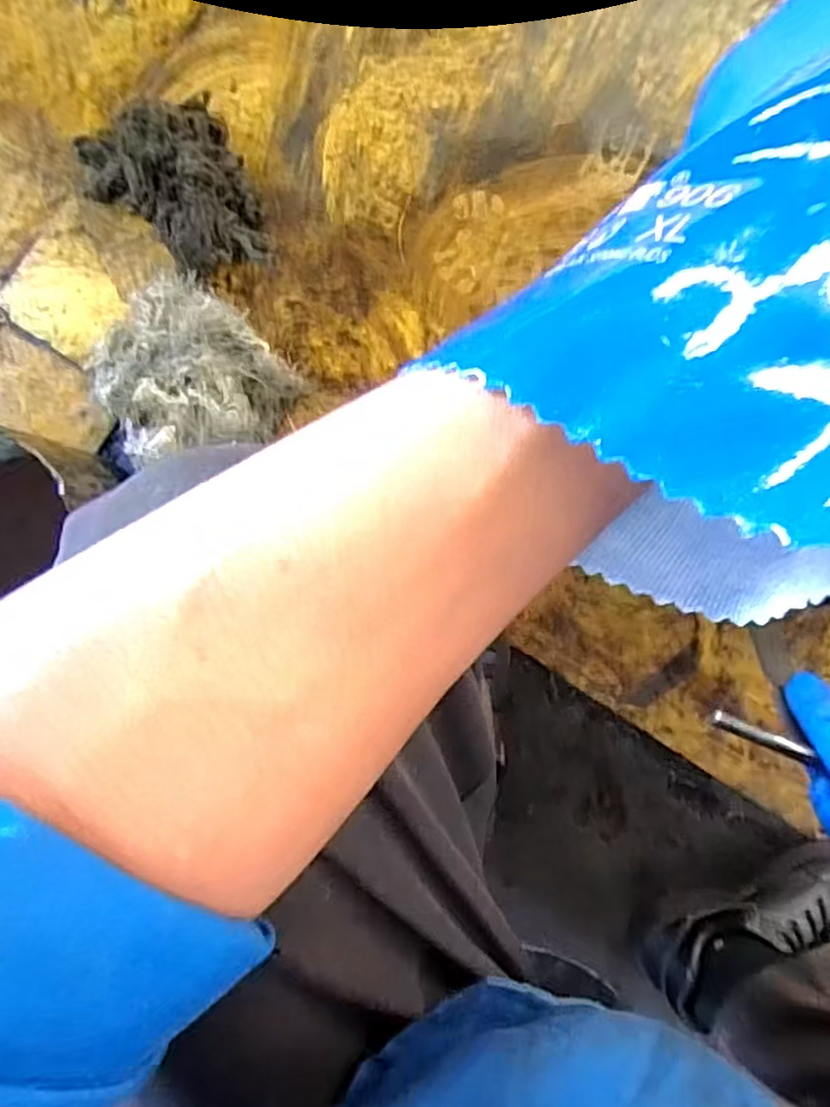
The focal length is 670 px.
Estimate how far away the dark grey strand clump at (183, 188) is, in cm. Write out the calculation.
Opposite edges: (133, 101), (210, 281)
Real span ≈ 19.6 cm
Apparent span = √((210 − 133)² + (281 − 101)²) = 196 px
Distance from the camera = focal length × real span / apparent span = 670 × 19.6 / 196 = 67.0 cm
